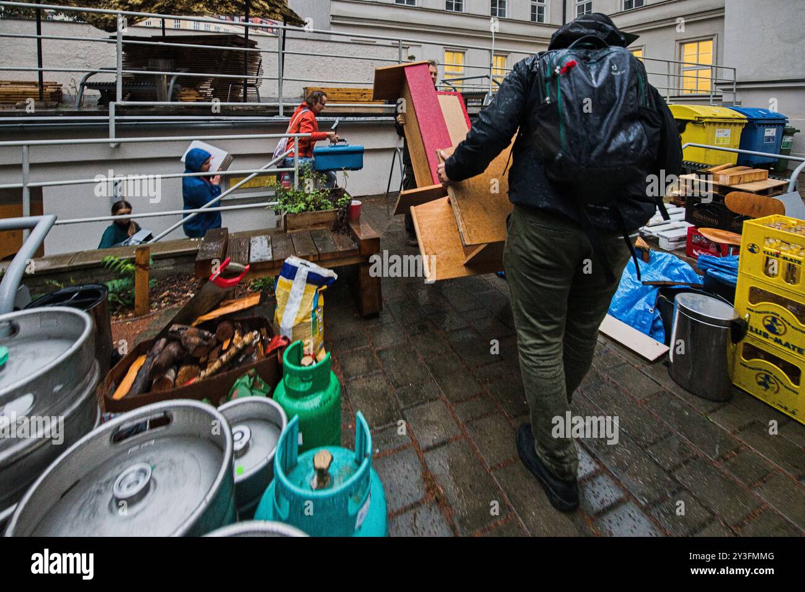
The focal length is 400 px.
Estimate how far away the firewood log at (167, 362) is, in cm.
215.6
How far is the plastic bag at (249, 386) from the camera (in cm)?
205.3
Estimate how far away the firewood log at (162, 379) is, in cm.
206.6
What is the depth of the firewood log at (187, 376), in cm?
218.6
